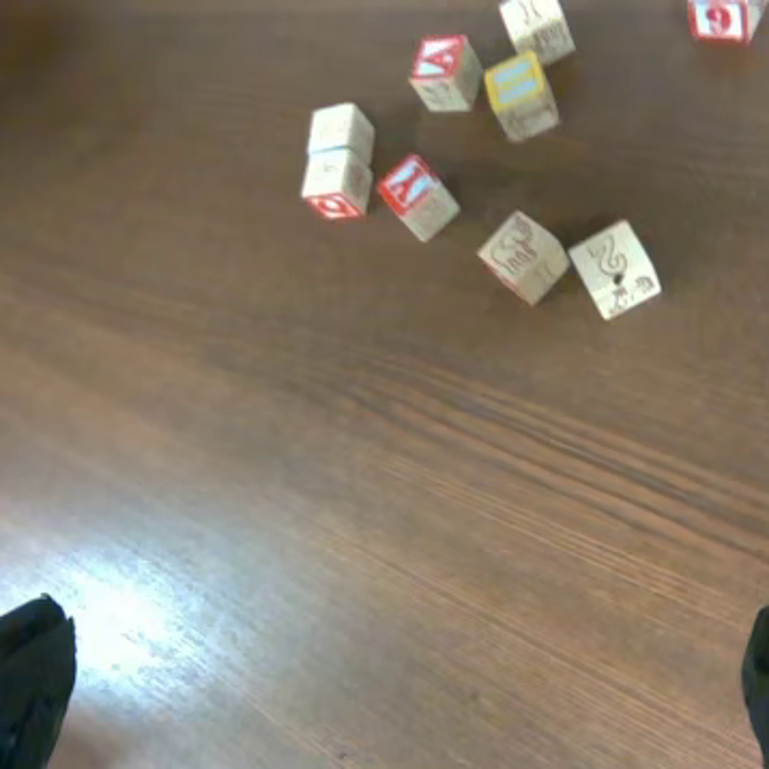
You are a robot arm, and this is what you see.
The forward offset of the yellow-bordered block from the gripper's fingertips along the gripper's axis is 34 centimeters.
Centering the claw on the yellow-bordered block means moving it 6 centimeters to the right and 6 centimeters up.
